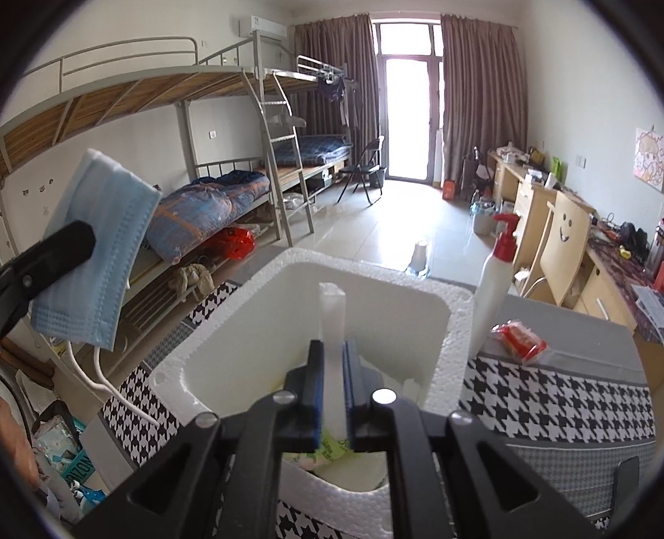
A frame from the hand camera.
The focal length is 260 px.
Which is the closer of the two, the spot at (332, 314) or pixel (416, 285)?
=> The closer one is the spot at (332, 314).
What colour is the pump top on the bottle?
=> The pump top is red.
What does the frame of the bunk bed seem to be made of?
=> The bunk bed's frame seems to be made of metal.
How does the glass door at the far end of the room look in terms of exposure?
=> Overexposed, with bright daylight washing it out.
